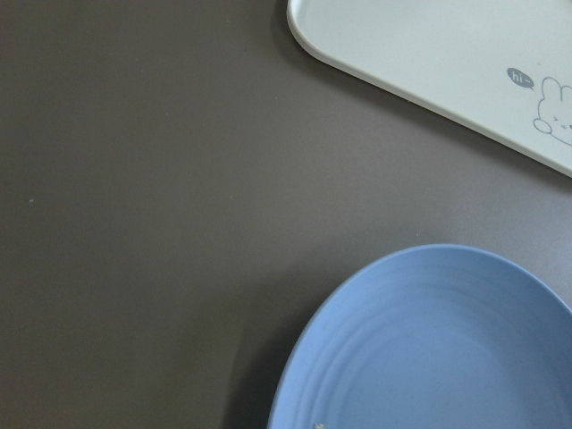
Which is closer: the spot at [51, 352], the spot at [94, 56]? Tell me briefly.
Pretty sure it's the spot at [51, 352].
Figure out whether the spot at [263, 241] or the spot at [37, 254] is nearer the camera. Tell me briefly.
The spot at [37, 254] is nearer the lens.
What depth does the camera see the spot at [4, 246] at? Tell me briefly.
194 millimetres or so.
What is the distance between the camera and the spot at [4, 236]? Tell me briefly.
Close to 195 millimetres.
How much distance lies between the spot at [94, 56] and the spot at [486, 248], point to point? Tell me briefly.
About 275 millimetres.
Estimate depth: the spot at [486, 248]. Tell me briefly.
285 millimetres or so.
